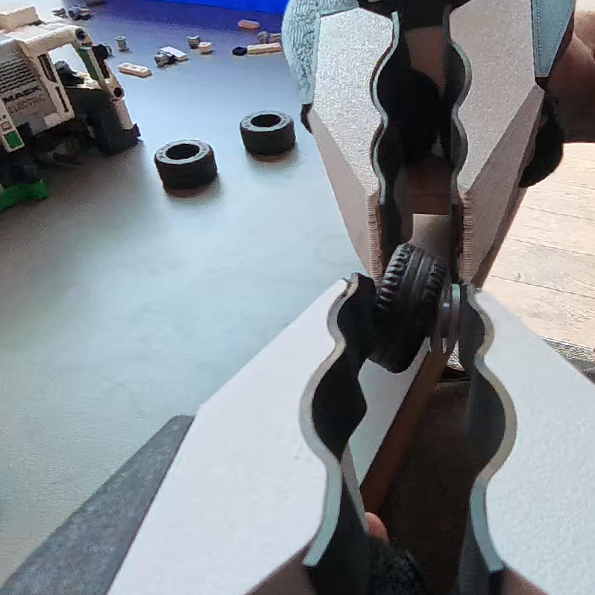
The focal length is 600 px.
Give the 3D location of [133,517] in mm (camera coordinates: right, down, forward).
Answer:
(-20, 29, 81)

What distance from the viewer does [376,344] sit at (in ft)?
0.45

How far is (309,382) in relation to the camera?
10.1 cm

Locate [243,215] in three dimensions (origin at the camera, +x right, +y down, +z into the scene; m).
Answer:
(-0.023, -0.038, 0.314)

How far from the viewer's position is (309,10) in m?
0.21

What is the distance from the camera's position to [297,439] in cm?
8.9

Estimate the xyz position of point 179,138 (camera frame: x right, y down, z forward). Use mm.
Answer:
(-63, -90, 387)

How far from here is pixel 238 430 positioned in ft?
0.31

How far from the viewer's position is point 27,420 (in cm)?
22.8

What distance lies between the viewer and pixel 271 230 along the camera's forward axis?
30.1 cm

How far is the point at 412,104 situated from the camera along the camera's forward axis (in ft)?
0.69

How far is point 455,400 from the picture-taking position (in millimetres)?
345
